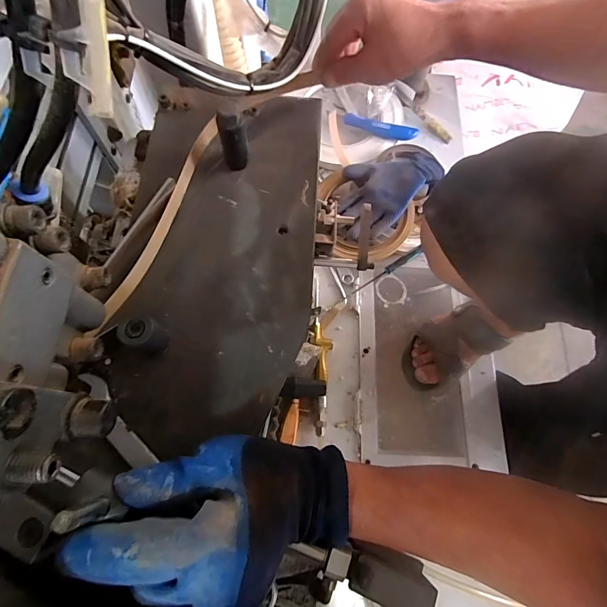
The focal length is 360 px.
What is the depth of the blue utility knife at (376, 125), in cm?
75.6
